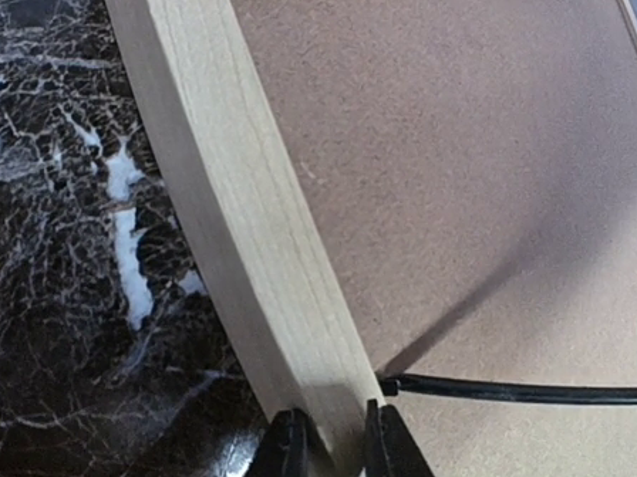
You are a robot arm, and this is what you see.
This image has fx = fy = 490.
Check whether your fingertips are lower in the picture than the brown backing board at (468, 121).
Yes.
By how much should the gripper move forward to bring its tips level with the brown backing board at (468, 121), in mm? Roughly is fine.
77 mm.
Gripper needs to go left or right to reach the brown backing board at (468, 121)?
Right.
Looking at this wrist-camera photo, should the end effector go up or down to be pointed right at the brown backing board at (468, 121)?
Up.
